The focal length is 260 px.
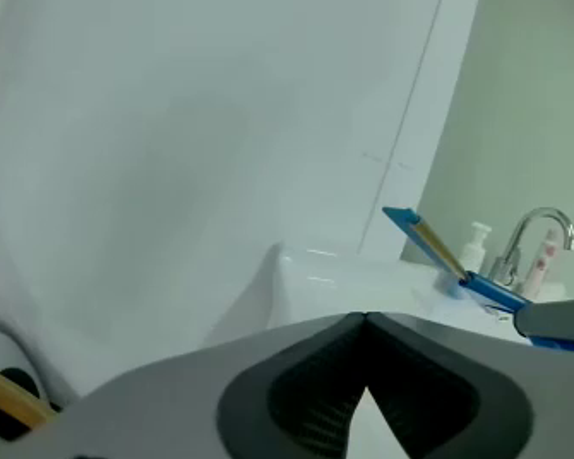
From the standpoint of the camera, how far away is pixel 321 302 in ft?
1.31

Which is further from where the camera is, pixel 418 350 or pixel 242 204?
pixel 242 204

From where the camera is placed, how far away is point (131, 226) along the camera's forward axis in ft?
1.56

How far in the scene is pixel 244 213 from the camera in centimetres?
47.1

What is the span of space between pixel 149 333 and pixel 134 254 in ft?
0.58

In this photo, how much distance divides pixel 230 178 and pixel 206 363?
1.321 ft

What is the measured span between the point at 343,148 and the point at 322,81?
126 mm

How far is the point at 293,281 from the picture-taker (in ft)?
1.37

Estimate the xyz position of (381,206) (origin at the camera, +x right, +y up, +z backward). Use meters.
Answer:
(0.178, 0.042, -0.468)

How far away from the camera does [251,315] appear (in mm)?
533

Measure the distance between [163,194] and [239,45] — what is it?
288mm

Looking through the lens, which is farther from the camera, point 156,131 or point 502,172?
point 502,172

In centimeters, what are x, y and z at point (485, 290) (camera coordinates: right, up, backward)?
(16.7, -6.0, -18.0)

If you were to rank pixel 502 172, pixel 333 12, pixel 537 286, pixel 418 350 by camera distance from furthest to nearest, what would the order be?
pixel 502 172 → pixel 537 286 → pixel 333 12 → pixel 418 350

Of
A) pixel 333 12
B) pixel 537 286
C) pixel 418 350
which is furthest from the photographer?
pixel 537 286

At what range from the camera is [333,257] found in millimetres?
475

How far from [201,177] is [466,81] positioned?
0.70 meters

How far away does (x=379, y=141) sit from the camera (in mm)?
433

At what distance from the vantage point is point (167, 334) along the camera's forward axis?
0.55m

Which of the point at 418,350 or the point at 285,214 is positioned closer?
the point at 418,350

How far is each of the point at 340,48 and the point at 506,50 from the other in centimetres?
60.3

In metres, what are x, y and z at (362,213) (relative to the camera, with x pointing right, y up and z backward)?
(0.140, 0.029, -0.473)

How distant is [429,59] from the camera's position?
1.249ft
